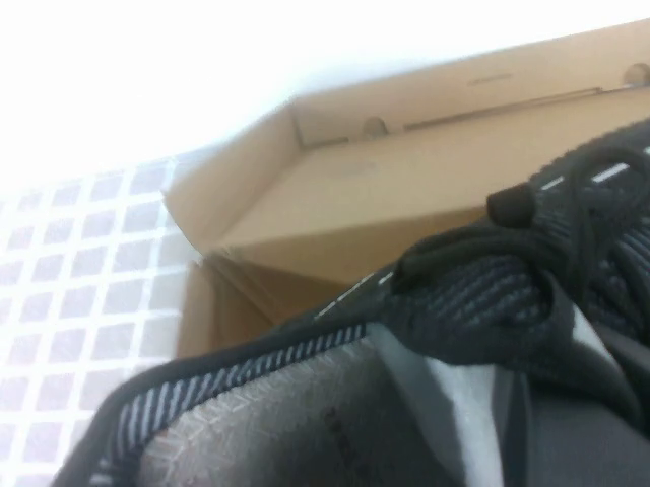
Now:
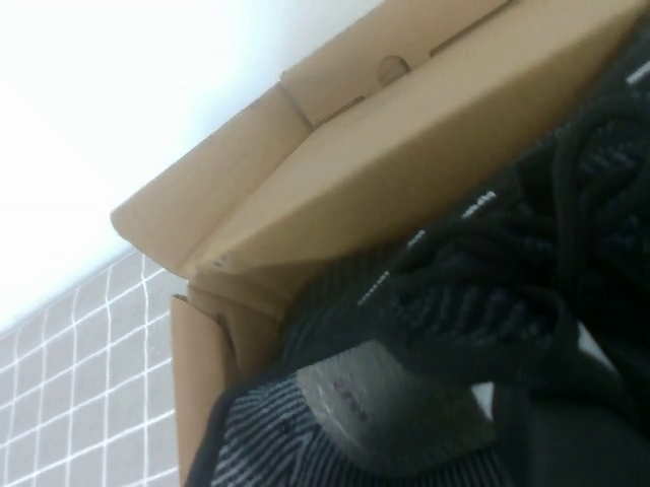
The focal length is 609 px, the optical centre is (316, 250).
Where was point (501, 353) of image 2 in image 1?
on the gripper
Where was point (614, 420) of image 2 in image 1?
on the gripper
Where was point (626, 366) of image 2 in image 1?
on the gripper
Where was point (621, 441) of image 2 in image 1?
on the gripper
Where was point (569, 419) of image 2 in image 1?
on the gripper
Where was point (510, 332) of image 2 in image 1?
on the gripper
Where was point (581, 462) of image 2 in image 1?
on the gripper
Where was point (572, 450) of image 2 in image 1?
on the gripper
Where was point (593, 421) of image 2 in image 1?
on the gripper
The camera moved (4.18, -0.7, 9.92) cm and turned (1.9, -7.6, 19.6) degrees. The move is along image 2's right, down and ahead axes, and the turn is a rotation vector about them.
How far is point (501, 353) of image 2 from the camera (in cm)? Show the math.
Same point in image 1: it moves with the camera, so can't triangulate
Depth by eye ≈ 10.2 cm
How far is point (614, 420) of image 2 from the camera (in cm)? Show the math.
Same point in image 1: it moves with the camera, so can't triangulate
Depth by eye ≈ 8.0 cm
